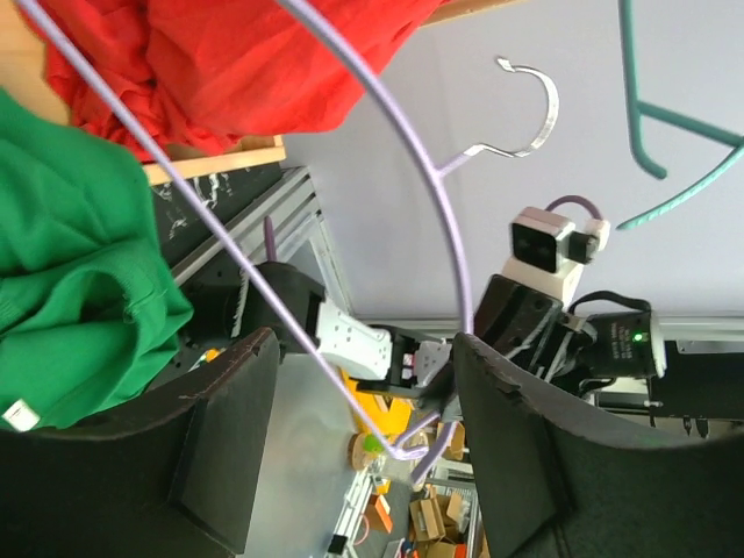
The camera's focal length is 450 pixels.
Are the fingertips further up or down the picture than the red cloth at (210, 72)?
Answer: down
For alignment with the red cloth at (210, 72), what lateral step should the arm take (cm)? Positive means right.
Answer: -11.3
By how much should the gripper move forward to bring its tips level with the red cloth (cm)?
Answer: 23.2
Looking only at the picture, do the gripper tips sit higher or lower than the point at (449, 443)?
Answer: higher
